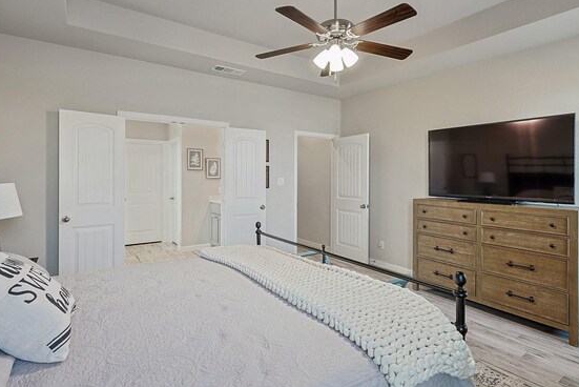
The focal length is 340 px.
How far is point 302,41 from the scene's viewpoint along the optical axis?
373 centimetres

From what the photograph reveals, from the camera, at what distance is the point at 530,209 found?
111 inches

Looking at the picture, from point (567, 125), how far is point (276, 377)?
3128 millimetres

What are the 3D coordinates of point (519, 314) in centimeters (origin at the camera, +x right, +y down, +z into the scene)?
(198, 104, 290)

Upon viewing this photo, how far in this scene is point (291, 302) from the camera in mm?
1598

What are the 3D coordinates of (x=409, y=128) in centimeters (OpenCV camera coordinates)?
(157, -85, 437)

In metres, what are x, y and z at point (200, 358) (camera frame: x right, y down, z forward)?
(-0.29, 0.54, 1.12)

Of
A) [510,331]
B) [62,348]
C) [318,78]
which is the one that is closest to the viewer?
[62,348]

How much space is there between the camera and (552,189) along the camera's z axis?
288 centimetres

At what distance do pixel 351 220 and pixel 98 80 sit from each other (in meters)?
3.60

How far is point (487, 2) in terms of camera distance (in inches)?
114

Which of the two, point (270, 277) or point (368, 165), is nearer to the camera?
point (270, 277)

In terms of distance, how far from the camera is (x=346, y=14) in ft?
10.4

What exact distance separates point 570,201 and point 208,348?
3.10m

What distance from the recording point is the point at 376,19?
6.78ft

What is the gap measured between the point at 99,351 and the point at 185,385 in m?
0.39

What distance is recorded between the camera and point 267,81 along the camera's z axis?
4.44 m

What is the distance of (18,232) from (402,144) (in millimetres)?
4354

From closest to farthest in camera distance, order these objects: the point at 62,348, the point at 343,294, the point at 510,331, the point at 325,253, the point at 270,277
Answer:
the point at 62,348 < the point at 343,294 < the point at 270,277 < the point at 325,253 < the point at 510,331

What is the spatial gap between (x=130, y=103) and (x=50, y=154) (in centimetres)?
92

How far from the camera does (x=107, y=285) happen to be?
6.16ft

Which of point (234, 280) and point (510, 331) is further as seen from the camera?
point (510, 331)

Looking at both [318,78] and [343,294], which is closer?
[343,294]
